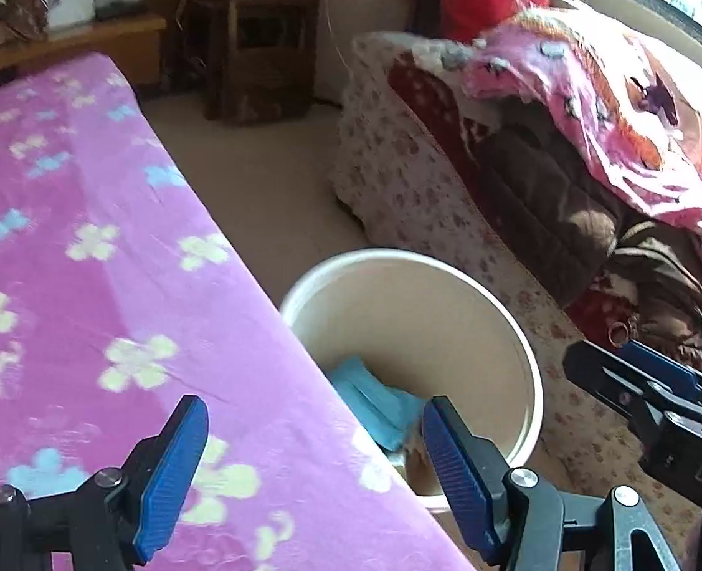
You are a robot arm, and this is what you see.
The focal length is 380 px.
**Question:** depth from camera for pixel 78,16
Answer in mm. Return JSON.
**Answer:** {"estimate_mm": 916}

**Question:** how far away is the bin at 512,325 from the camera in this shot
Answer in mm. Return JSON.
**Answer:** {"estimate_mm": 388}

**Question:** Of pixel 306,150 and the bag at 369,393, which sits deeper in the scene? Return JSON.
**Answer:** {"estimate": "pixel 306,150"}

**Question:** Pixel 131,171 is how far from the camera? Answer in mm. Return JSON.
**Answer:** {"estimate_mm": 285}

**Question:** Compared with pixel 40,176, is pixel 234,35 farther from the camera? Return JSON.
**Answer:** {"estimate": true}

